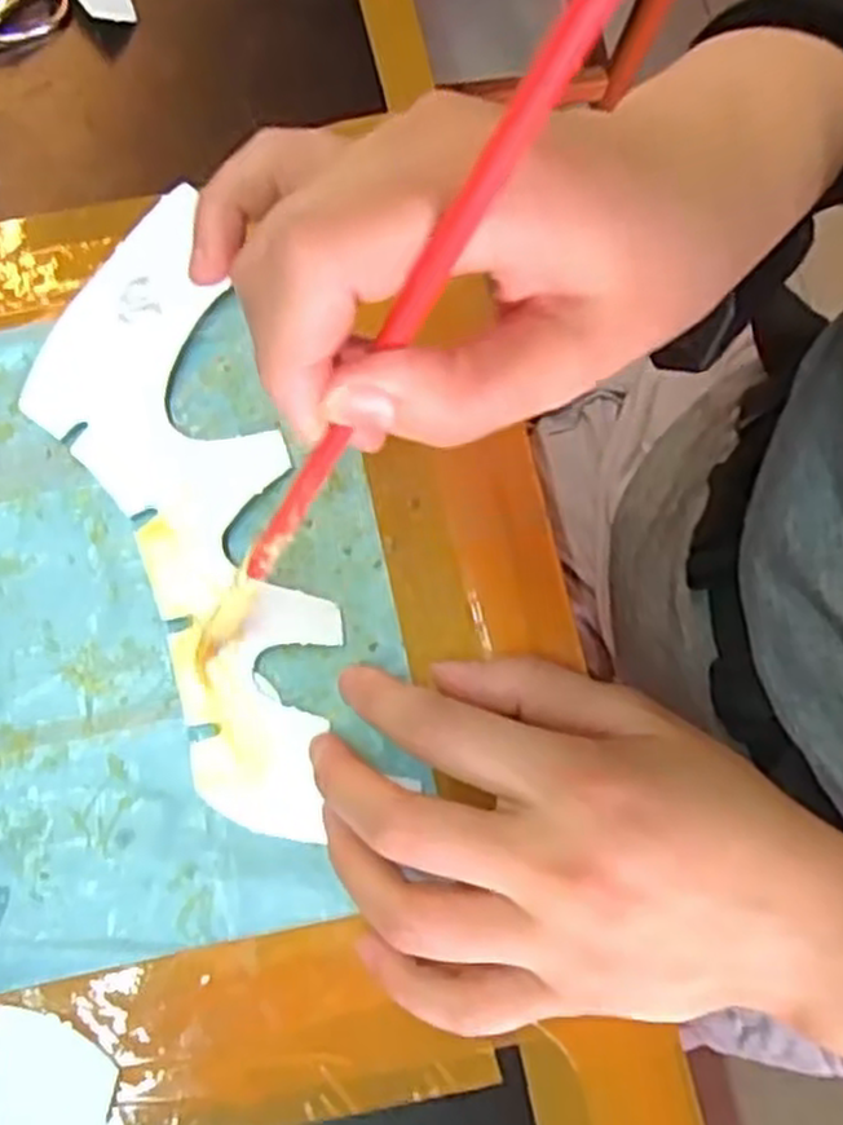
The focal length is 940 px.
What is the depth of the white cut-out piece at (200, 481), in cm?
29.8
